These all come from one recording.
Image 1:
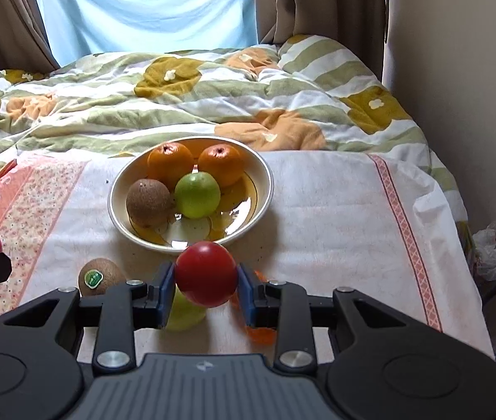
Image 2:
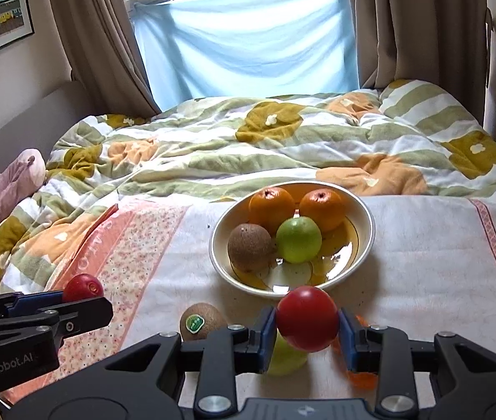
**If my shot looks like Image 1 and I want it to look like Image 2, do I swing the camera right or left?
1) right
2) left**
2

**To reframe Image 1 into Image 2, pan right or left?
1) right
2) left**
2

